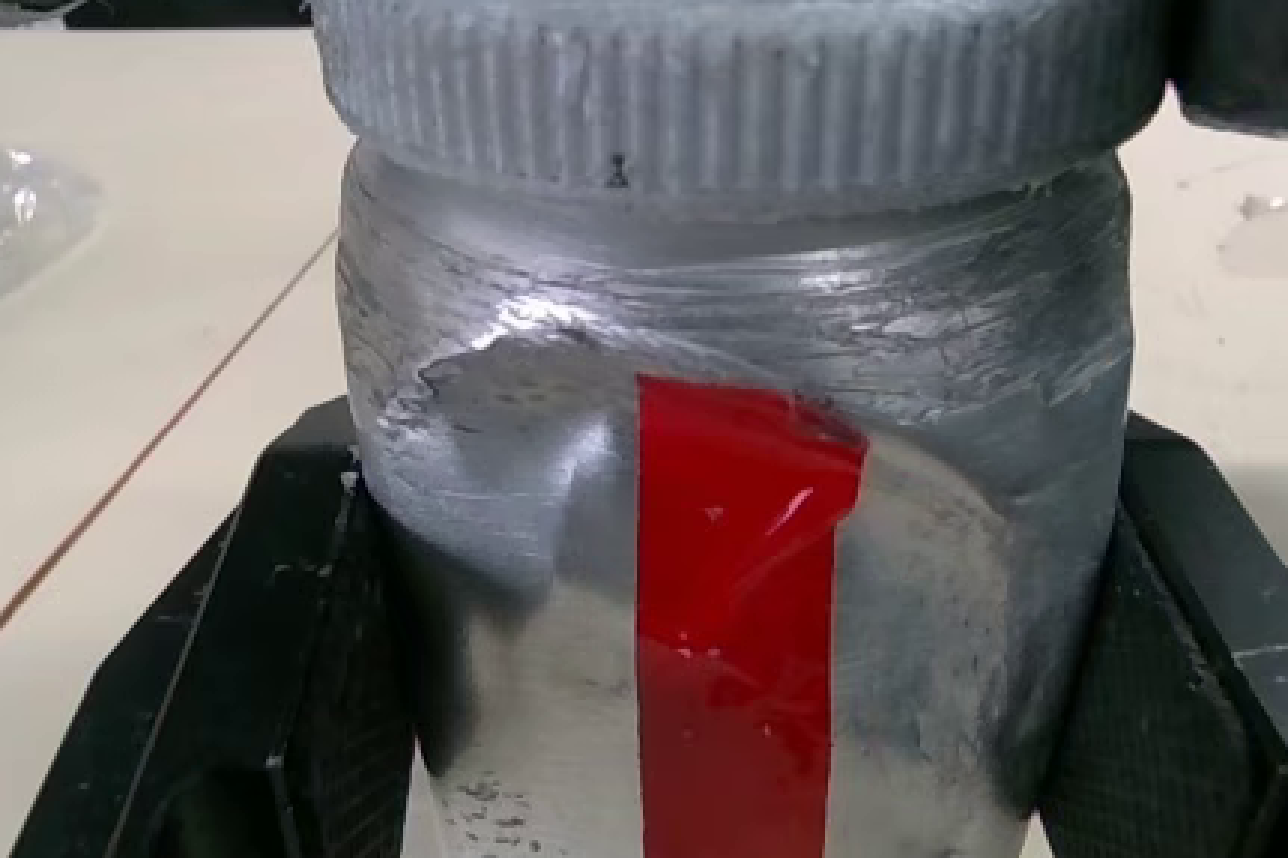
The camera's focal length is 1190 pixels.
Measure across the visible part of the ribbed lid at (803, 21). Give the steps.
Actual size ~ 4.2 cm
Edges: (314, 13), (1162, 28)
Size in pixels = sqrt((1162 - 314)**2 + (28 - 13)**2) = 848 px
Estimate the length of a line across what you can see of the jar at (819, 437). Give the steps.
Actual size ~ 4.4 cm
Edges: (360, 437), (1119, 437)
Size in pixels = 1119 - 360 = 759 px
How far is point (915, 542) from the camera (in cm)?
6.1
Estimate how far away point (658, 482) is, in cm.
6.1
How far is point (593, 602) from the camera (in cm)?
6.6
